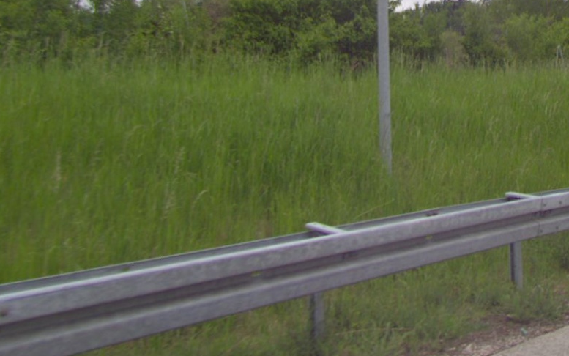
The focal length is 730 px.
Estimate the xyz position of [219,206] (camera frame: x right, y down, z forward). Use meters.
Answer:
(-0.53, 0.22, 6.40)

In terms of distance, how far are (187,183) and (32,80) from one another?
7.42ft

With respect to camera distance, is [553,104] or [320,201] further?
[553,104]

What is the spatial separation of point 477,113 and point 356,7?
6.80 meters

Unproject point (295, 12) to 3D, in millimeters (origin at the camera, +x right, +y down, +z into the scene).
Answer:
(245, -3605, 16436)

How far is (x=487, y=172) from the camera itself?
8331 mm

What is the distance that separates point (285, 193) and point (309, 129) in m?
0.88

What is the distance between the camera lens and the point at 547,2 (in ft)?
146

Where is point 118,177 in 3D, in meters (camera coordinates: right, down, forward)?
(-1.39, -0.02, 6.52)

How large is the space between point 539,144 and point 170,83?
5.21 meters

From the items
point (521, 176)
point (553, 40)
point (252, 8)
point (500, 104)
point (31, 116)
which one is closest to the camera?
point (31, 116)

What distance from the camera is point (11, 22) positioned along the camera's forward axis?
1208cm

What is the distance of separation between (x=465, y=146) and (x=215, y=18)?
7.53 meters

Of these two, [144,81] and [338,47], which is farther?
[338,47]

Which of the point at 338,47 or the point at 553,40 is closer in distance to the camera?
the point at 338,47

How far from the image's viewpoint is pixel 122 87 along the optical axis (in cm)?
835

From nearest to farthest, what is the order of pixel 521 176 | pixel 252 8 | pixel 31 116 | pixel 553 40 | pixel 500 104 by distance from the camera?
1. pixel 31 116
2. pixel 521 176
3. pixel 500 104
4. pixel 252 8
5. pixel 553 40

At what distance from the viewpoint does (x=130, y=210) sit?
6194mm

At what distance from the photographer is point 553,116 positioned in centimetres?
1078

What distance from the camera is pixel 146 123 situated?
7614mm

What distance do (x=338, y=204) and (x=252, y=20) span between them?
30.7 feet

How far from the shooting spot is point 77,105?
7764 millimetres

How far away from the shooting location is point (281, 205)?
22.2ft
